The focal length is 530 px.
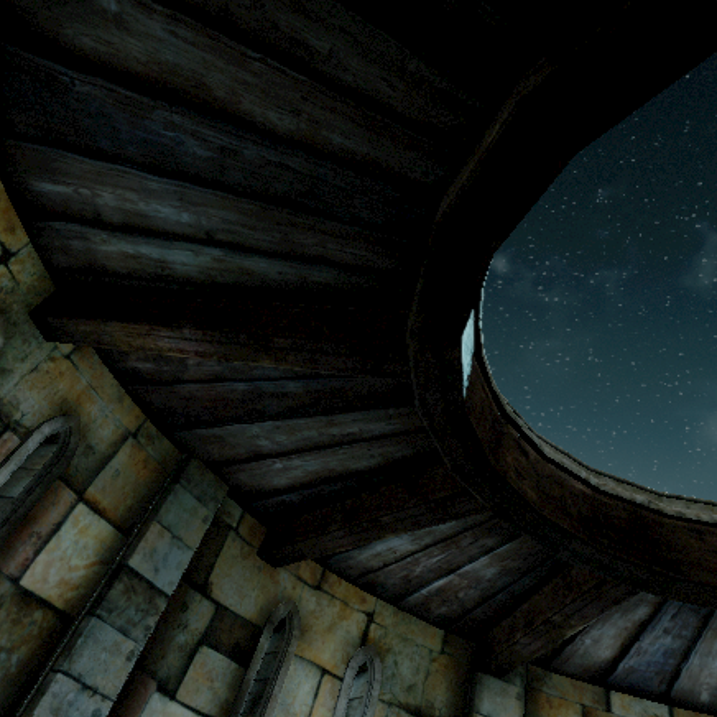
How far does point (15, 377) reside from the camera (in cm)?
332

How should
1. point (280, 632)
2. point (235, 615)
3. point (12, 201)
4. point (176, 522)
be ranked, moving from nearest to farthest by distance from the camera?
point (12, 201) < point (176, 522) < point (235, 615) < point (280, 632)

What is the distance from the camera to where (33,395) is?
345 centimetres

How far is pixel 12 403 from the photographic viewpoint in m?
3.32

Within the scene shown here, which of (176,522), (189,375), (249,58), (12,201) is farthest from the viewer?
(176,522)

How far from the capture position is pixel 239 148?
245 cm

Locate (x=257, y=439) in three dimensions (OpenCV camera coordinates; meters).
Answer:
(-0.79, 0.63, 4.09)

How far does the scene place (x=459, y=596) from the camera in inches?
192

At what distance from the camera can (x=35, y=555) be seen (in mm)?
3436

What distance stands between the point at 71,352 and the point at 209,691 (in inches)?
113

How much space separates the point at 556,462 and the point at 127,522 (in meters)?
3.19

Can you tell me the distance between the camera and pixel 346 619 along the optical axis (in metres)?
5.17

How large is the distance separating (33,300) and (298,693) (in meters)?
3.87

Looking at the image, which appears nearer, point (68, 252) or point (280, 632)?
point (68, 252)

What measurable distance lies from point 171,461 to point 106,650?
1442mm

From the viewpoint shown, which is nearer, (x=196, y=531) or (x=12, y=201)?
(x=12, y=201)

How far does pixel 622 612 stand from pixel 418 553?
1.64 meters

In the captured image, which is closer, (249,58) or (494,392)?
(249,58)

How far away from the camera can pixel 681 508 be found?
3518 millimetres

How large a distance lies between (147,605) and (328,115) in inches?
143

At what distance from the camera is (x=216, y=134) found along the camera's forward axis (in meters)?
2.43

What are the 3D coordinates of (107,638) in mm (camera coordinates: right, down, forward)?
(-1739, 1935, 3617)

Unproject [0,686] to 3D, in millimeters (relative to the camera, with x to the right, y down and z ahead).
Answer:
(-2177, 1989, 3163)
